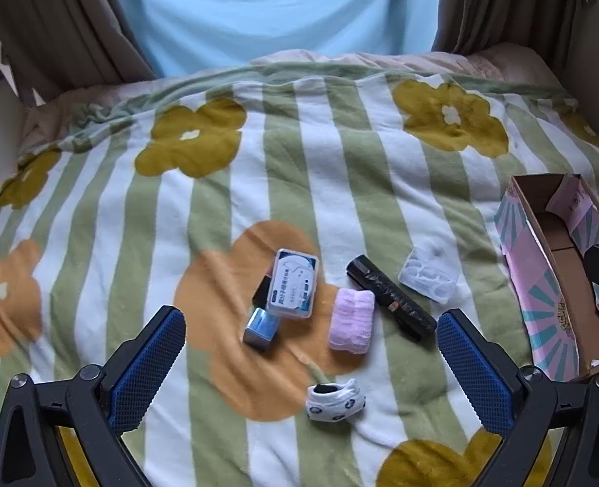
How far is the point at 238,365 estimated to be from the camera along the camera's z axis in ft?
1.181

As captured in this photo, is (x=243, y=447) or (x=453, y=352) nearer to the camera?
(x=453, y=352)

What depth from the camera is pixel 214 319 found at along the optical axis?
0.398 m

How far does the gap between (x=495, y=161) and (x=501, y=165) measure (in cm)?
1.4

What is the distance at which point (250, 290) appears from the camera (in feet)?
1.392

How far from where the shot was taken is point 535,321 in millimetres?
314

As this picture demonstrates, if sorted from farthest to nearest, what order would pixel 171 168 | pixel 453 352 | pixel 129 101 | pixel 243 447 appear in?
pixel 129 101
pixel 171 168
pixel 243 447
pixel 453 352

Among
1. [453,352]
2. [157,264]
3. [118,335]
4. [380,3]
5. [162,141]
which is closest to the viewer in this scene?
[453,352]

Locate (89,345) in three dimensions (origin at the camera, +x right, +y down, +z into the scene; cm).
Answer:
(-33.1, 16.5, 36.7)

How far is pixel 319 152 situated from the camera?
0.510 metres

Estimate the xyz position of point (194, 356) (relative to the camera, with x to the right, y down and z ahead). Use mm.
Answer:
(-143, 154, 368)

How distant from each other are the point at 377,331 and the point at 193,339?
24.9 cm

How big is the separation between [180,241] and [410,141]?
0.435m

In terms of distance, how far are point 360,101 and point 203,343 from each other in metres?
0.564

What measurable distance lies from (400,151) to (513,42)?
0.805m

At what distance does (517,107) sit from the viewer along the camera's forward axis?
53.5cm

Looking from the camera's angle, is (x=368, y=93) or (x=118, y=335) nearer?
(x=118, y=335)

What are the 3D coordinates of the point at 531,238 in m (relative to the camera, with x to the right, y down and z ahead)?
(0.320, -0.001, 0.325)

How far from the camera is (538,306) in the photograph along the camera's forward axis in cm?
30.8

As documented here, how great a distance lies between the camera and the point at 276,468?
27.3 centimetres

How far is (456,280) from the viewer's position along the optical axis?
1.290 feet

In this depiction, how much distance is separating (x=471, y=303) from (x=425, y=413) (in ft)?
0.561

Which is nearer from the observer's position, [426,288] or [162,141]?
[426,288]
